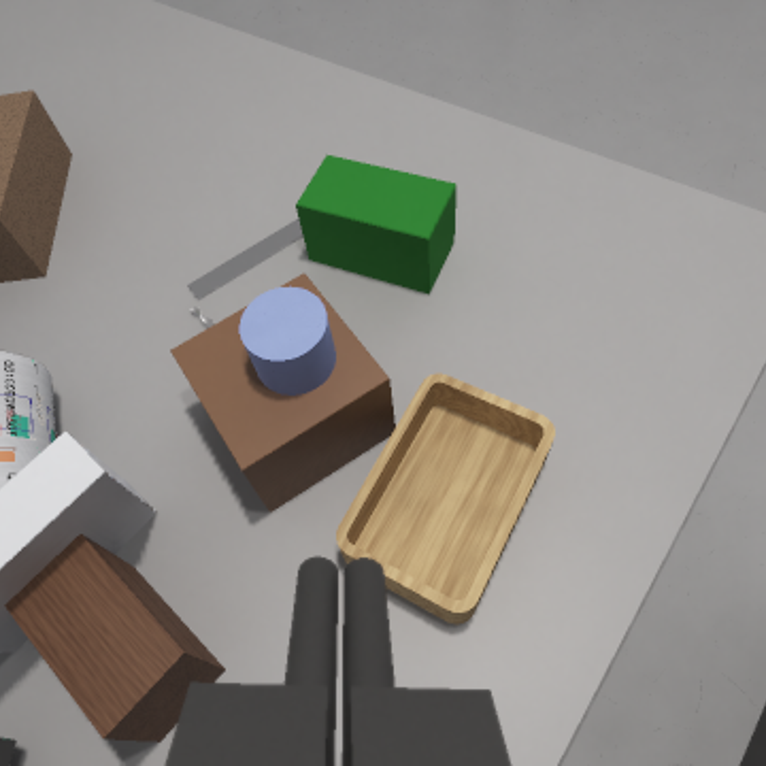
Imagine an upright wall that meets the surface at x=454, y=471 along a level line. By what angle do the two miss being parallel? 90°
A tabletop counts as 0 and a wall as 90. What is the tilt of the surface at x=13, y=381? 48°
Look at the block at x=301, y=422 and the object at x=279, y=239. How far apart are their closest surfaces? 9 cm
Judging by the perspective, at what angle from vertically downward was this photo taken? 29°
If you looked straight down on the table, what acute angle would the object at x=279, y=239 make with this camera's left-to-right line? 36°
